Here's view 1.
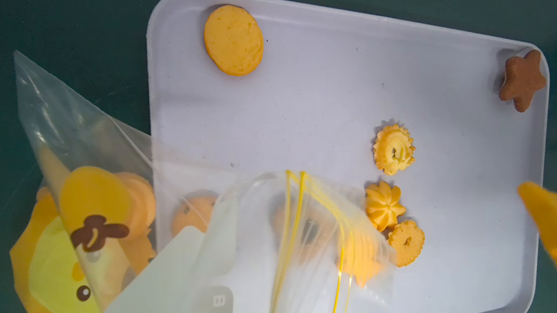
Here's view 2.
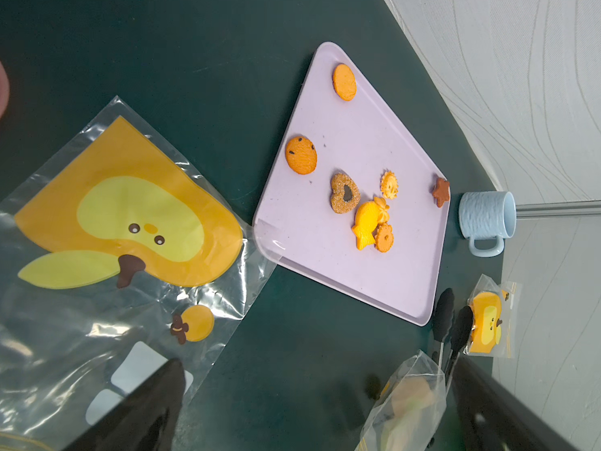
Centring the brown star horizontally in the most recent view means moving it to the left.
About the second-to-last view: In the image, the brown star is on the right.
